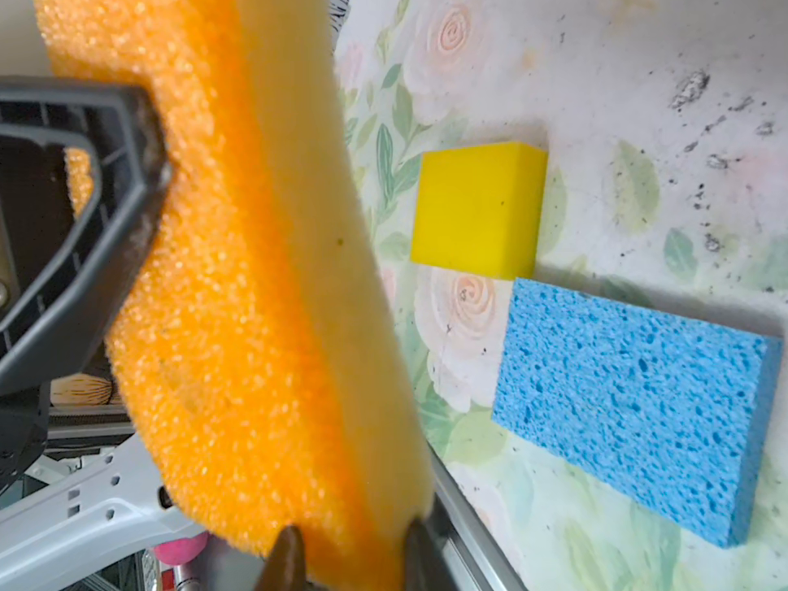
Which side of the frame, left or right, is free of the blue sponge located at column 641, row 393?
left
If the arm adds an item to the right end of the row formed by the blue sponge located at column 641, row 393 and the yellow sponge located at column 478, row 189, which one does it go next to, the yellow sponge located at column 478, row 189 or the blue sponge located at column 641, row 393?
the blue sponge
Which has less clearance from the photo's bottom edge, the blue sponge located at column 641, row 393 or the yellow sponge located at column 478, row 189?
the blue sponge
